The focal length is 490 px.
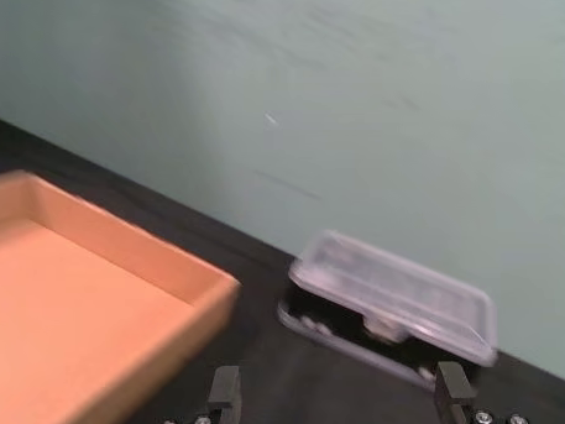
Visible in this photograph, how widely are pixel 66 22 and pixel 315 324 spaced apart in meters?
0.74

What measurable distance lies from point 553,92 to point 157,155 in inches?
24.04

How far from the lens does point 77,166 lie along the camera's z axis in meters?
0.52

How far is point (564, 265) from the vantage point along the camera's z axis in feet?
2.04

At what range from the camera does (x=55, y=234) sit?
1.331 ft

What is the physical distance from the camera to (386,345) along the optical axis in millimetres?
366

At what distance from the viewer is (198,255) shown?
43.8cm

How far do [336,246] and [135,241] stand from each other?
163 millimetres

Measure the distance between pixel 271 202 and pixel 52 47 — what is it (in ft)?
1.60

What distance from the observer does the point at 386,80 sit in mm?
648

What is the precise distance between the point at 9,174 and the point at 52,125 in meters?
0.51

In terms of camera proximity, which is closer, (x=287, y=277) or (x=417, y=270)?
(x=417, y=270)

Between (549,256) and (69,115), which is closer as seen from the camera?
(549,256)

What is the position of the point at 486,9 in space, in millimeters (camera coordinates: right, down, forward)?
(246, -244, 572)

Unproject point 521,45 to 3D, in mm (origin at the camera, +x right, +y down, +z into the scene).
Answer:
(286, -200, 568)

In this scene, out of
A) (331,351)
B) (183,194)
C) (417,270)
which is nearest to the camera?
(331,351)

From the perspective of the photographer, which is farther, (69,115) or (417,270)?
(69,115)

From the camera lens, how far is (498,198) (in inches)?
24.91

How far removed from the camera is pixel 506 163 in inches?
24.25

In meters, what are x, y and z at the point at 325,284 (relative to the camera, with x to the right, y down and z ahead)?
(0.033, 0.055, 0.364)

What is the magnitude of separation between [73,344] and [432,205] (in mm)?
507

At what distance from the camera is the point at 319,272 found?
1.233 ft

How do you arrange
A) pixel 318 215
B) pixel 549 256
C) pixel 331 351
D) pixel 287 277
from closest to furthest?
pixel 331 351, pixel 287 277, pixel 549 256, pixel 318 215
